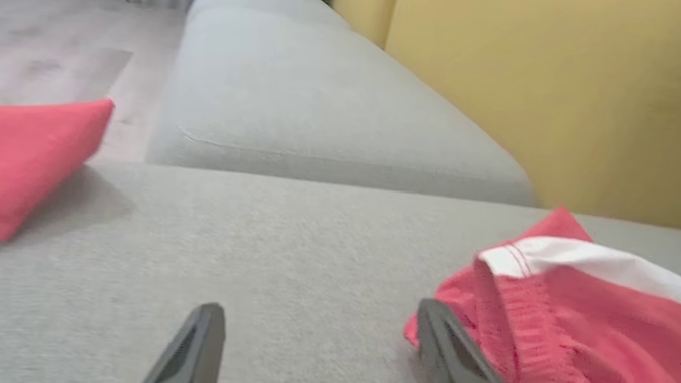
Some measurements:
Please give distance of the spot at x=640, y=112 from the spot at x=336, y=66.
[A] 0.538 m [B] 0.896 m
Answer: A
Which lies at a shorter distance from the camera: the spot at x=425, y=32 or the spot at x=640, y=112?
[A] the spot at x=425, y=32 [B] the spot at x=640, y=112
Answer: B
Depth estimate for the spot at x=328, y=288, please.
[A] 0.304 m [B] 0.155 m
Answer: A
Compare the depth of the spot at x=647, y=11 and the spot at x=580, y=256. Which is farther?
[A] the spot at x=580, y=256 [B] the spot at x=647, y=11
Answer: B
